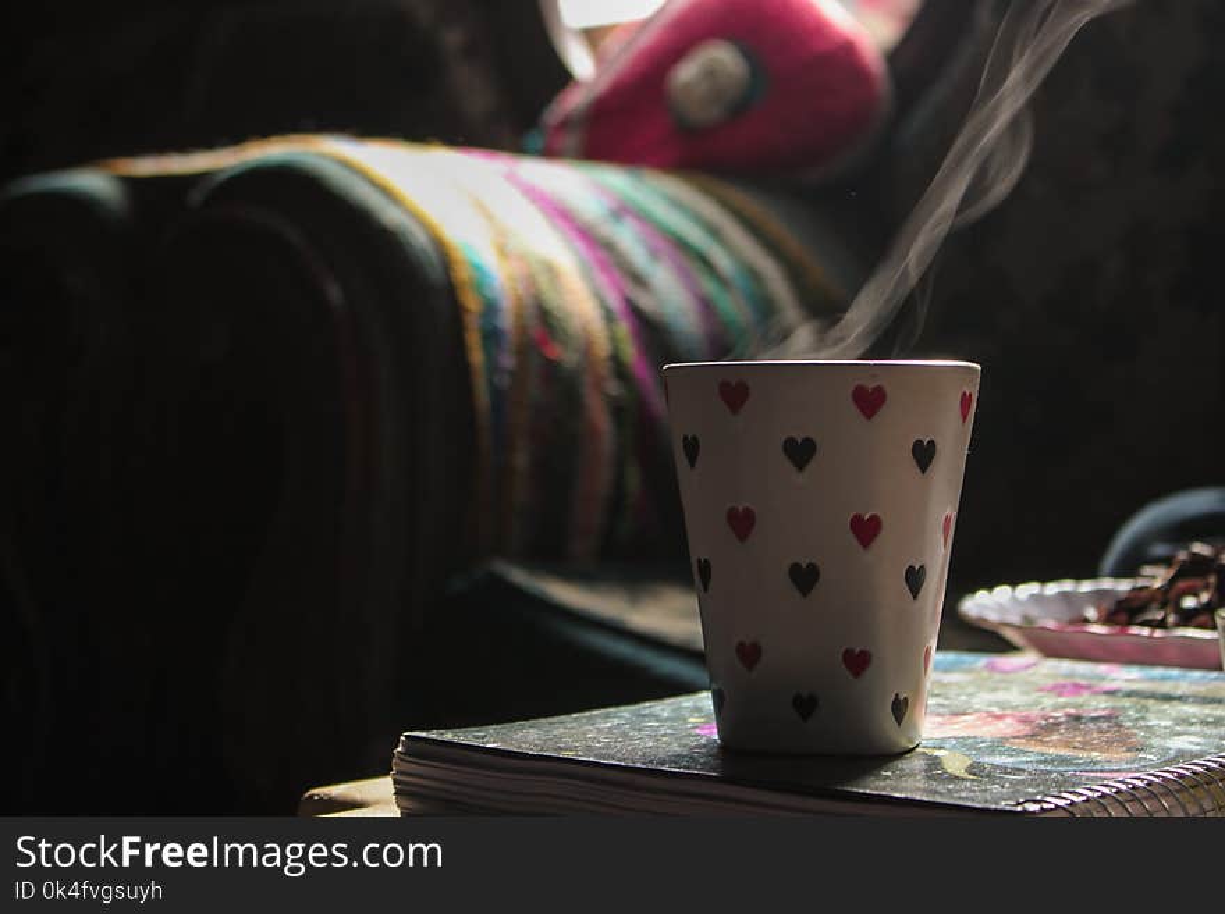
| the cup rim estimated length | 8.4 centimeters |
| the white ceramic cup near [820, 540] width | 7.1 centimeters |
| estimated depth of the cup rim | 65.2 centimeters |
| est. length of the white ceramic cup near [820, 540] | 10.6 centimeters |
